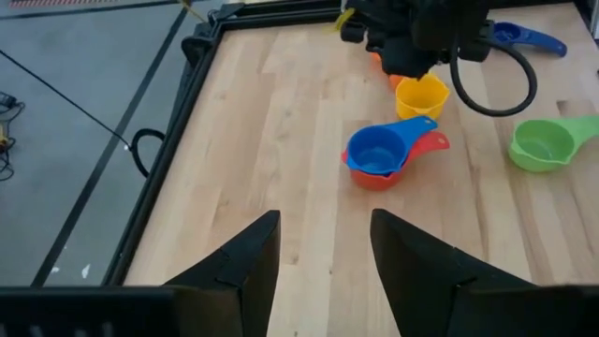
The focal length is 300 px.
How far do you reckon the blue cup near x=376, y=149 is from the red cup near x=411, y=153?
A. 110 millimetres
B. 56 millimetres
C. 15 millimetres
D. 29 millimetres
B
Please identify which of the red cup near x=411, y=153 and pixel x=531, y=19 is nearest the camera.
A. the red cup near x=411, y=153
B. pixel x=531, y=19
A
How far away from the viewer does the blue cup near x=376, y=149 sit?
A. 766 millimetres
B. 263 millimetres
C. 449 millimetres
C
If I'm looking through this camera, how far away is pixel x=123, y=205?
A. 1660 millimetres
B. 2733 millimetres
A
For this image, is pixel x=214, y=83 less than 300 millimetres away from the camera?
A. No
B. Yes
A
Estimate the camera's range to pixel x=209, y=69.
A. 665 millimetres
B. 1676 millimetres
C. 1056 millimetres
A
